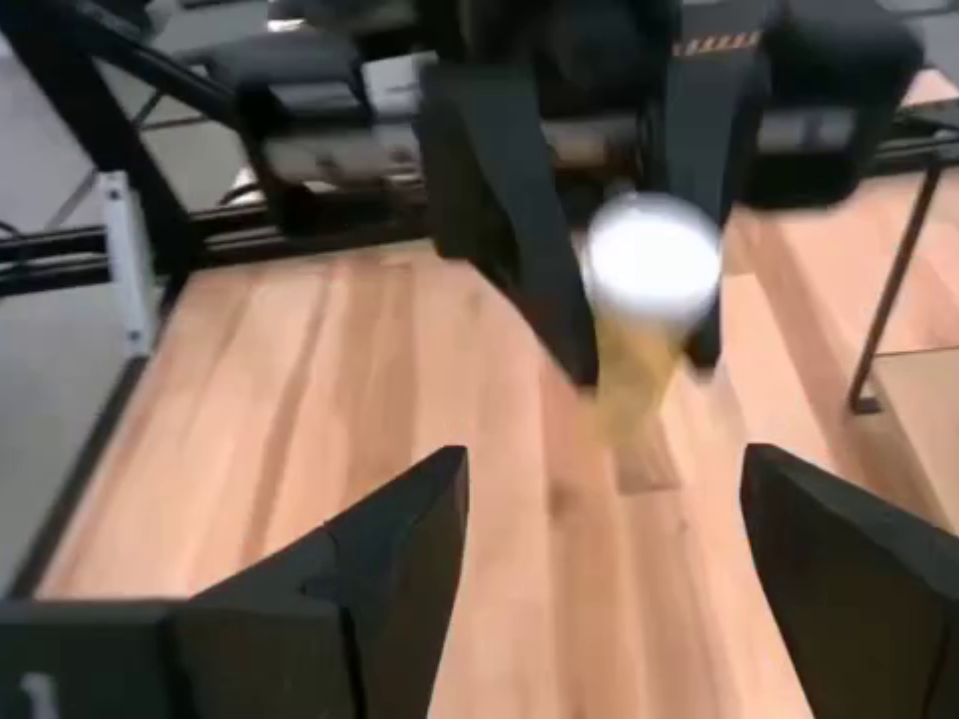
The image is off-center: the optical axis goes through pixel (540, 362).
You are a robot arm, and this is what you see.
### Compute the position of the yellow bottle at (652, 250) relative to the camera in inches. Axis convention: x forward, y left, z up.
[5.1, -0.8, 0.9]

